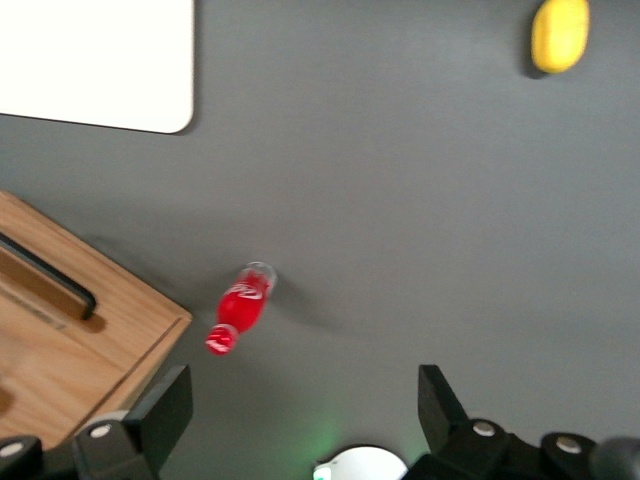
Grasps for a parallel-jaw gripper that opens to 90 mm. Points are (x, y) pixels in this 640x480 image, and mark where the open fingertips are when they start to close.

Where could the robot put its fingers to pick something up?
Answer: [[206, 320], [246, 340]]

